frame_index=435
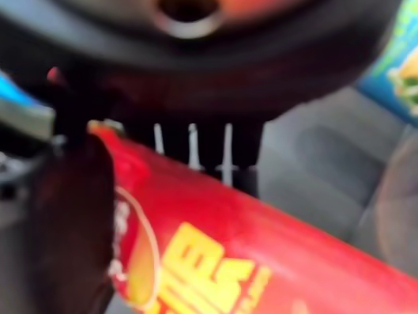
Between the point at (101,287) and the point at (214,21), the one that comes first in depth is the point at (214,21).
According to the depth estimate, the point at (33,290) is six centimetres from the camera.
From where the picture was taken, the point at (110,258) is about eight centimetres away.
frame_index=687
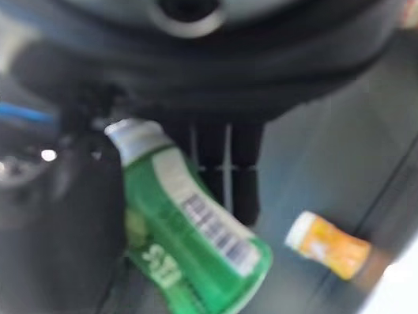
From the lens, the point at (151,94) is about six centimetres away.
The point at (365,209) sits thirty-four centimetres from the camera.
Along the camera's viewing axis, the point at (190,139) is ten centimetres out.
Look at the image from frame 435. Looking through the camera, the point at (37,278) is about six centimetres away.
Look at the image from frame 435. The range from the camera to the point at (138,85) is six centimetres.
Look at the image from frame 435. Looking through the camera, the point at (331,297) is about seven centimetres away.
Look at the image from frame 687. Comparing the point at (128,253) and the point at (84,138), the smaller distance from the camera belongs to the point at (84,138).
